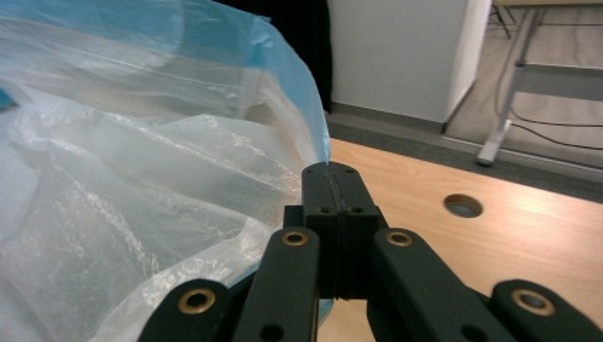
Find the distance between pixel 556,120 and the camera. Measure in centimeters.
Looks like 177.8 centimeters.

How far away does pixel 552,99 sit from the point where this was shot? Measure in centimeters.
Pixel 552,99 sits about 199.7 centimeters away.

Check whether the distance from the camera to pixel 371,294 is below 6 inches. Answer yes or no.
Yes

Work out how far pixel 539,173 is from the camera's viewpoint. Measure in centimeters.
It's 143.0 centimeters away.

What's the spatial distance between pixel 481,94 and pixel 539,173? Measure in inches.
Somewhere around 35.3 inches.

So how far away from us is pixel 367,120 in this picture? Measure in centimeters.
Roughly 199.3 centimeters from the viewpoint.

